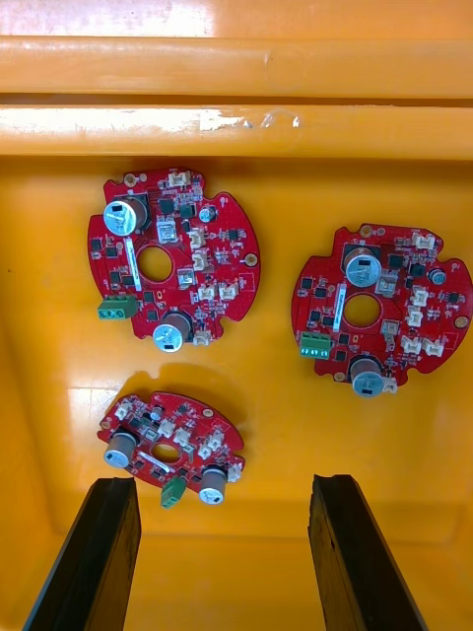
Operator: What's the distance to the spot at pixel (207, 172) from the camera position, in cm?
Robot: Its depth is about 18.8 cm.
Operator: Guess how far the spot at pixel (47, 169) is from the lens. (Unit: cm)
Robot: Roughly 19.1 cm from the viewpoint.
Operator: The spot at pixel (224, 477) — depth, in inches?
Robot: 9.7 in, roughly.
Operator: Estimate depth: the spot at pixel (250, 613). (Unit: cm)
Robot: Roughly 25.0 cm from the viewpoint.
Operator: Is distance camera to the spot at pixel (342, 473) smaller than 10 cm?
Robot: nope
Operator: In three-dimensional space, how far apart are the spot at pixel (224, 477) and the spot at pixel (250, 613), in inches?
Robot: About 3.6 in, straight-line.
